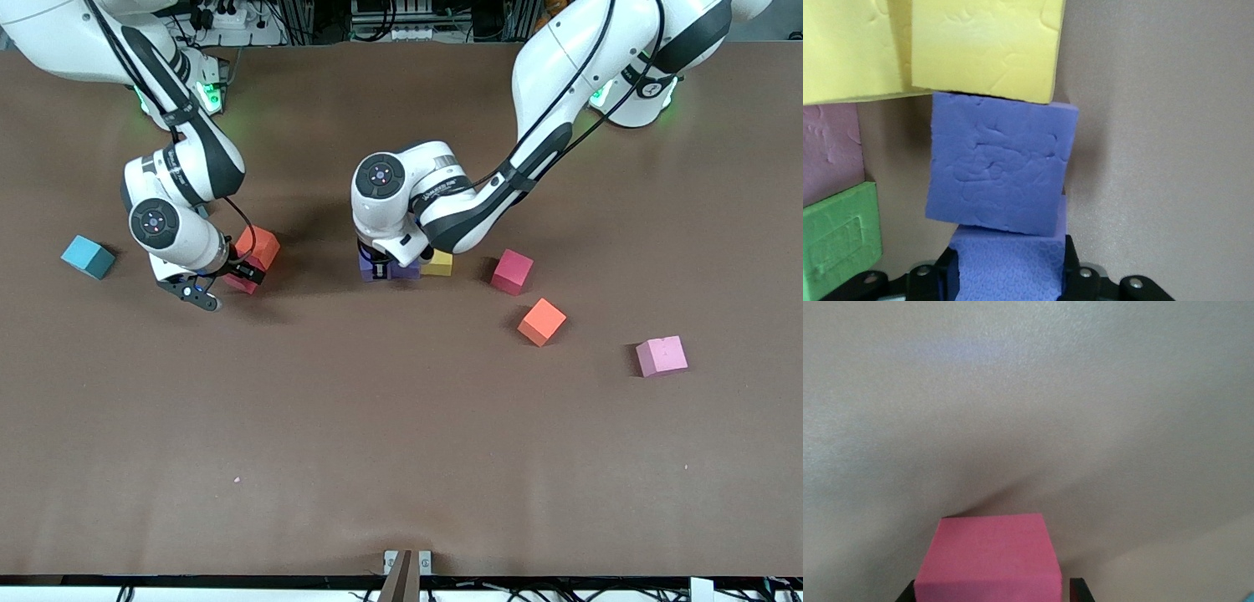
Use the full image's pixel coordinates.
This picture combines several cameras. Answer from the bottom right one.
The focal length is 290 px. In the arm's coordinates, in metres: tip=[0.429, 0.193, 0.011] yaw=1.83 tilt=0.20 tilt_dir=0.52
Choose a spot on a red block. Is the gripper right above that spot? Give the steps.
Red block: pixel (990, 588)
Spot straight below the gripper: (998, 585)
Gap right in the image ≈ -0.003 m
Gap up in the image ≈ 0.033 m
Image right, in the arm's axes = (cos(yaw), sin(yaw)) = (cos(1.83), sin(1.83)) = (-0.256, 0.967)
Image up, in the arm's axes = (-sin(yaw), cos(yaw)) = (-0.967, -0.256)
Move = gap right · image right + gap up · image up = -0.003 · (-0.256, 0.967) + 0.033 · (-0.967, -0.256) = (-0.031, -0.011) m
Goal = tip + move = (0.429, 0.193) + (-0.031, -0.011) = (0.398, 0.182) m
Distance to move = √((-0.031)² + (-0.011)²) = 0.033 m
Lined up (within 0.02 m)? 0.033 ≥ 0.02, so no
